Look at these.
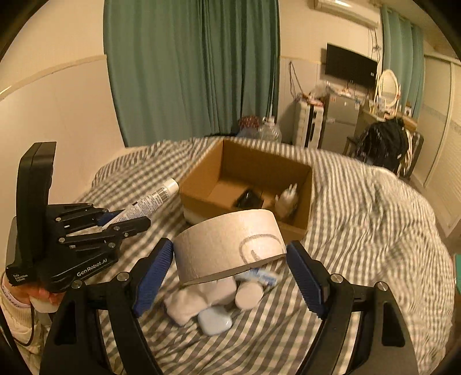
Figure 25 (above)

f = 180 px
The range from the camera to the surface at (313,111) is 1571 millimetres.
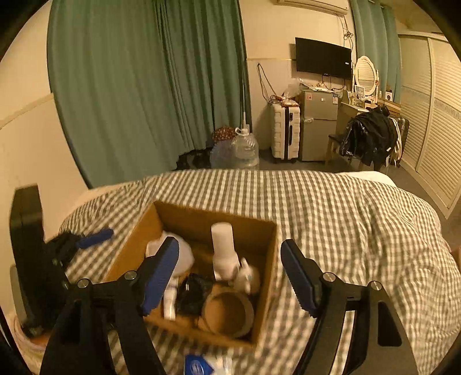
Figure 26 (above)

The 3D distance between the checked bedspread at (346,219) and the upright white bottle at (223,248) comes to 305 millimetres.
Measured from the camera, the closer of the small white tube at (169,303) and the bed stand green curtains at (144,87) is the small white tube.
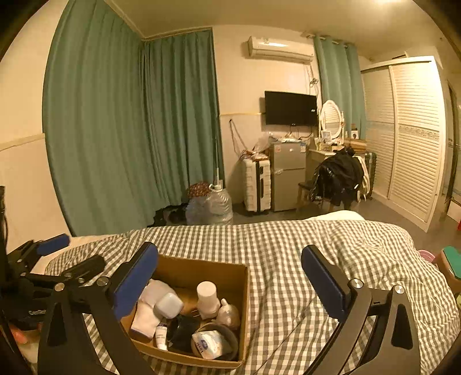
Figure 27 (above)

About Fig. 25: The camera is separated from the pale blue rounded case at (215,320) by 215 millimetres.
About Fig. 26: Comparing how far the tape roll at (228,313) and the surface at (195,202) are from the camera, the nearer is the tape roll at (228,313).
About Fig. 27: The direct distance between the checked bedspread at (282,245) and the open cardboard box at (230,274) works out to 206 millimetres.
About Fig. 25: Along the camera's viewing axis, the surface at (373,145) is 1042 millimetres out.
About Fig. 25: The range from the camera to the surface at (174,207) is 377 millimetres.
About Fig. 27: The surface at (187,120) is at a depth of 2087 millimetres.
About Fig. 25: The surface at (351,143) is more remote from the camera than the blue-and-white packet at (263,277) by 1082 millimetres.
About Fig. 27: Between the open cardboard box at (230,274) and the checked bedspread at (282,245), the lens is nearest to the open cardboard box.
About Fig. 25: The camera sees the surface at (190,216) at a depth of 323 millimetres.
